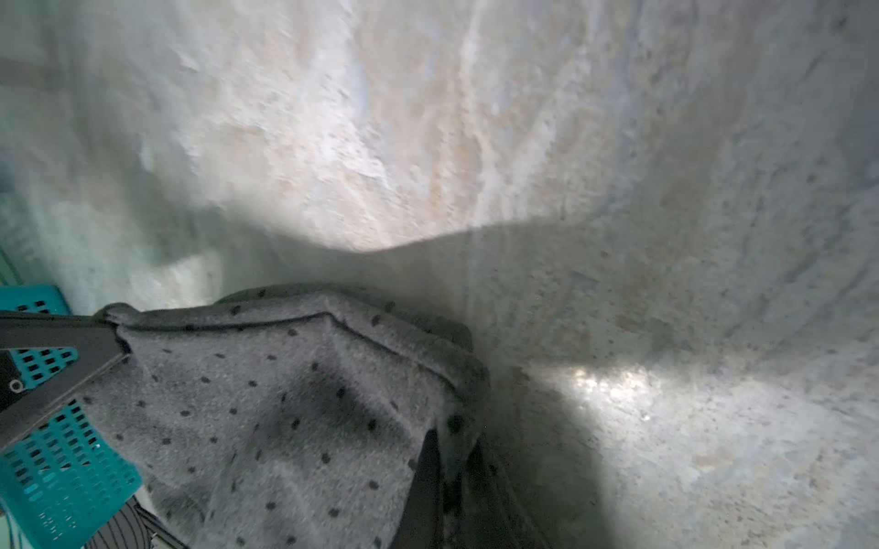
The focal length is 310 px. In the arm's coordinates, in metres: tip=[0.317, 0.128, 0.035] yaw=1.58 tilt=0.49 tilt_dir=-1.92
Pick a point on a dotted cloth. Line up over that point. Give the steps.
Dotted cloth: pixel (276, 399)
Where the gripper would land: (481, 388)
Offset right in the picture ≈ -0.098 m
Offset up in the picture ≈ -0.024 m
Picture right, in the arm's axes = (cos(yaw), sin(yaw)) = (cos(1.58), sin(1.58)) = (-0.009, 1.000)
Picture up, in the arm's axes = (-sin(yaw), cos(yaw)) = (-1.000, -0.009)
Move = offset right × picture right + offset up × picture up = -0.098 × (-0.009, 1.000) + (-0.024) × (-1.000, -0.009) = (0.025, -0.098) m
Goal = tip + move = (0.317, 0.128) + (0.025, -0.098) = (0.342, 0.030) m
Length of the move = √(0.025² + (-0.098)²) = 0.101 m
Lined up already (within 0.02 m)? 0.101 ≥ 0.02, so no
